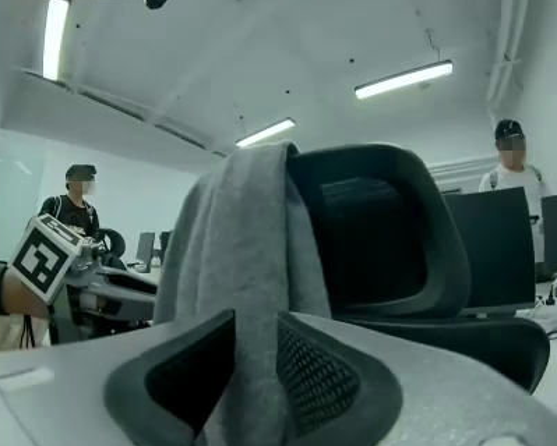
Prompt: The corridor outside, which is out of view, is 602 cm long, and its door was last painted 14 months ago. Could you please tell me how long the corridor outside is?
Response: 602 cm.

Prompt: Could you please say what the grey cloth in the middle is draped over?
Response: The back of a black chair.

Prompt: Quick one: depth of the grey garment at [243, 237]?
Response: around 0.5 ft

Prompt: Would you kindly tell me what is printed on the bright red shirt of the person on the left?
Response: The shirt isn't red; it's black.

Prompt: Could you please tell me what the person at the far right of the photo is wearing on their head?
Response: A dark cap.

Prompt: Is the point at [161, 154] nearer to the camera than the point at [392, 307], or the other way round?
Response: the point at [392, 307]

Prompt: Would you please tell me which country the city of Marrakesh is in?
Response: Marrakesh is in Morocco.

